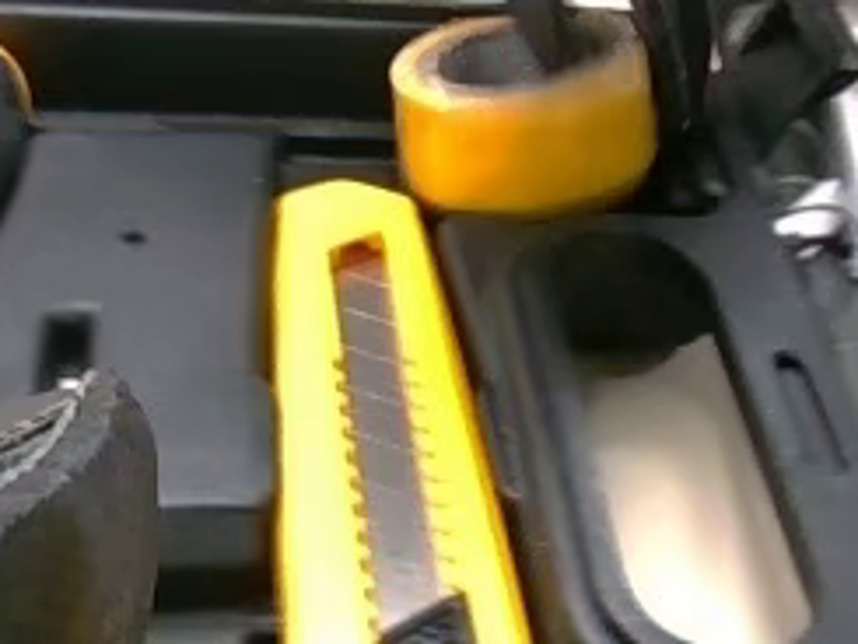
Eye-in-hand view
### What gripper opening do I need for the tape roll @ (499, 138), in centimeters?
Approx. 4.3 cm.

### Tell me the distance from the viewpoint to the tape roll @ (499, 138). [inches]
Approx. 8.8 in.

